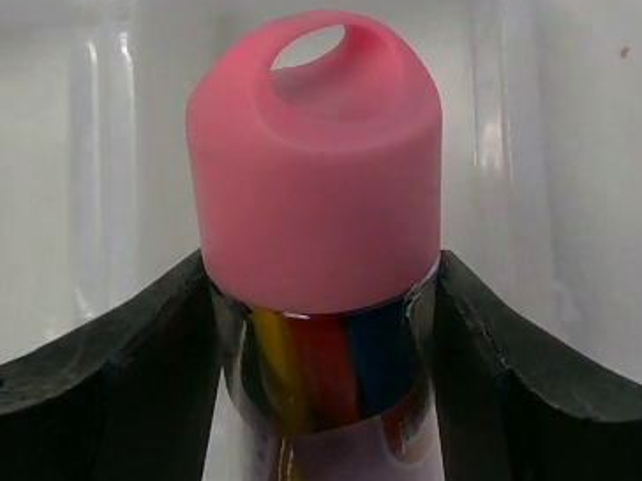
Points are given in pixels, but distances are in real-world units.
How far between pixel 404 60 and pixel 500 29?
0.252ft

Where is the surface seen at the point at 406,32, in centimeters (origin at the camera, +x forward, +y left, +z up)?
(24.7, -3.1, 7.6)

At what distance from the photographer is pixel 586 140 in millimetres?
245

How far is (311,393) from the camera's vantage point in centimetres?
12.0

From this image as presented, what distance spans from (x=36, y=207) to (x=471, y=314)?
0.720 ft

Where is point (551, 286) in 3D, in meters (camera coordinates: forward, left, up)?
(0.179, -0.060, -0.012)

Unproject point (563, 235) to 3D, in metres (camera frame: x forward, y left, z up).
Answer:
(0.246, -0.087, 0.002)

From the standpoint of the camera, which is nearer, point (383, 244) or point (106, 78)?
point (383, 244)

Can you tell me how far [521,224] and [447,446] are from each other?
0.271 feet

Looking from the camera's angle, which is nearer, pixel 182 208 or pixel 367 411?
pixel 367 411

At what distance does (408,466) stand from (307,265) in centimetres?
4.5

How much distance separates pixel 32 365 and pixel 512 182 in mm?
129

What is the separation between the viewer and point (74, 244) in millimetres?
194

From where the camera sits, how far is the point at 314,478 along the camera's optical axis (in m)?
0.12

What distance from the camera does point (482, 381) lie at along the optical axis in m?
0.08

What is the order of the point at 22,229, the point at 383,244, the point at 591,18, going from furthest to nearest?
1. the point at 22,229
2. the point at 591,18
3. the point at 383,244

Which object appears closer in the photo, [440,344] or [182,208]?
[440,344]

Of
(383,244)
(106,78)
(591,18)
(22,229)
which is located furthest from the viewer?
(22,229)

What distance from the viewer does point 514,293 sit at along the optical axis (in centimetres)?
18.0

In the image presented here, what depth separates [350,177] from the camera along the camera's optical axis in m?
0.11

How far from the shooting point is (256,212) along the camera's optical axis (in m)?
0.11

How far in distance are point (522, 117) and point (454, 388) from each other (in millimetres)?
98

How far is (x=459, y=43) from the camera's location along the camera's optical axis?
246 millimetres
